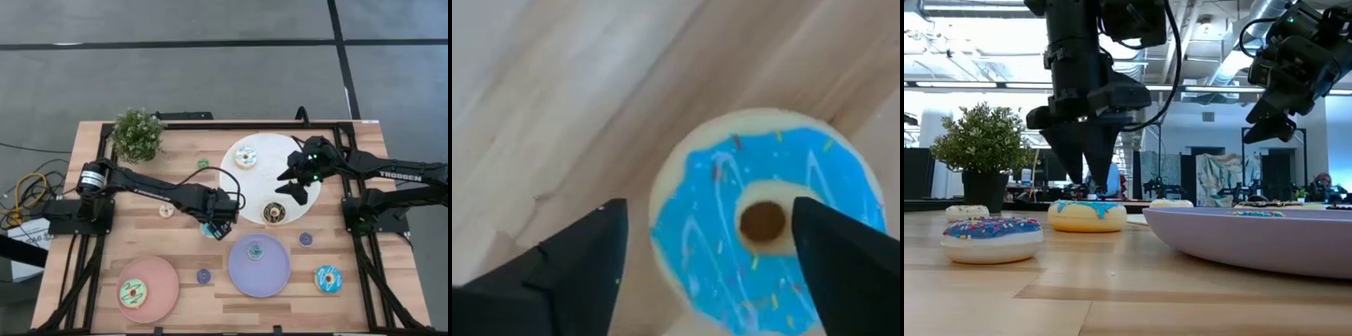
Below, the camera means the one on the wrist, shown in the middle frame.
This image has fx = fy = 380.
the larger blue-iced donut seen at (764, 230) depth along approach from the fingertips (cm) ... 1.6
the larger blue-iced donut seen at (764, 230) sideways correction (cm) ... right by 1.9
